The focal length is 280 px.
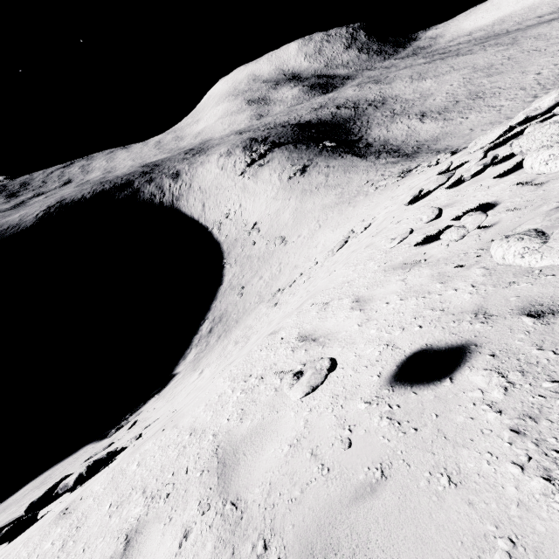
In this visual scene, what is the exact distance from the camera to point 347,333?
3.97 m

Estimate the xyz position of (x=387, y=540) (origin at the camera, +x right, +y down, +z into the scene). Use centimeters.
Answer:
(57, 139, 149)

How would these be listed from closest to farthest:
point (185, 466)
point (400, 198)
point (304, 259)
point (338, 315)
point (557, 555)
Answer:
point (557, 555), point (185, 466), point (338, 315), point (400, 198), point (304, 259)

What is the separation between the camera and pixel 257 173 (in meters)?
58.9

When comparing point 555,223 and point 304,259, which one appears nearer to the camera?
point 555,223

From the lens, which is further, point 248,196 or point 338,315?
point 248,196

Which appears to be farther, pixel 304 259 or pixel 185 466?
pixel 304 259

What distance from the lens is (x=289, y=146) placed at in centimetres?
6097

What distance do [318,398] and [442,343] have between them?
1.34 metres

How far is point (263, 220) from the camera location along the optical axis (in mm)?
51406

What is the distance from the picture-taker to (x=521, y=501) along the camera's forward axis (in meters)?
1.32

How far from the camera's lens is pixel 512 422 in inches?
64.9

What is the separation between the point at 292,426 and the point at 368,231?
1450cm

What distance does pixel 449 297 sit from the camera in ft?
10.7

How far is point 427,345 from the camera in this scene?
2715 mm

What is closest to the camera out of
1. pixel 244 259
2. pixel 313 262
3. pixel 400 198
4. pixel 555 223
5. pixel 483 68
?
pixel 555 223

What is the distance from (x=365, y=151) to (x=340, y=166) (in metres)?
7.58

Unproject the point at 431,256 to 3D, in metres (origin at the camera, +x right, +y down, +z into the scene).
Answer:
(2.55, -0.39, 4.67)

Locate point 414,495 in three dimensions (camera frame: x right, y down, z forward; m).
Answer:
(0.77, 1.24, 1.60)

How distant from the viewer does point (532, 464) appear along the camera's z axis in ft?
4.65

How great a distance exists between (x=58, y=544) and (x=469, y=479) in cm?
439

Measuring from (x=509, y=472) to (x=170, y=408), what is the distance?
60.3 feet

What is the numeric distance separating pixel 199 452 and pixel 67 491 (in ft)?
19.5
